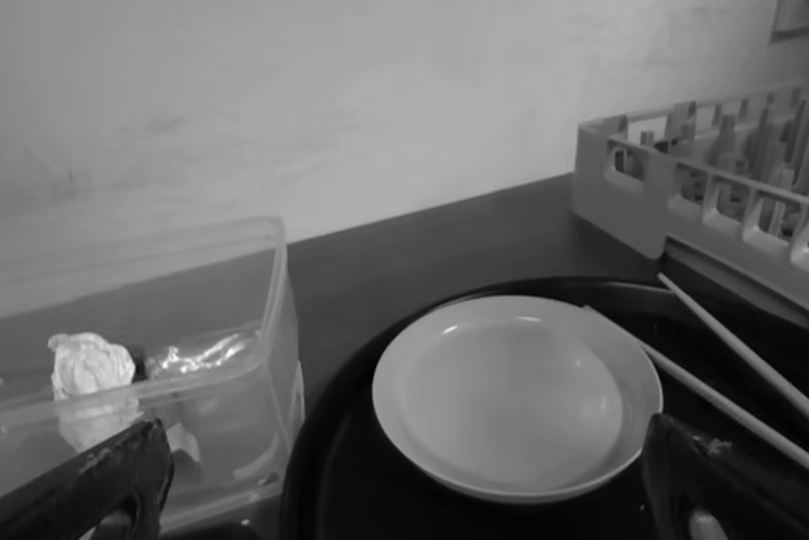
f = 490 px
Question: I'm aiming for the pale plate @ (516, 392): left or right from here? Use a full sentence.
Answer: The lateral correction needed for the pale plate @ (516, 392) is to the right.

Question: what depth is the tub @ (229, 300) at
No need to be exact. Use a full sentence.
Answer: Relative to the camera, the tub @ (229, 300) sits at a depth of 42 cm.

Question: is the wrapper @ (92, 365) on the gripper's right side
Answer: No.

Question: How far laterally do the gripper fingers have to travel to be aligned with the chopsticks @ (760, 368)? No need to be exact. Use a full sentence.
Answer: Relative to the jaws, the side-to-side position of the chopsticks @ (760, 368) is 23 cm to the right.

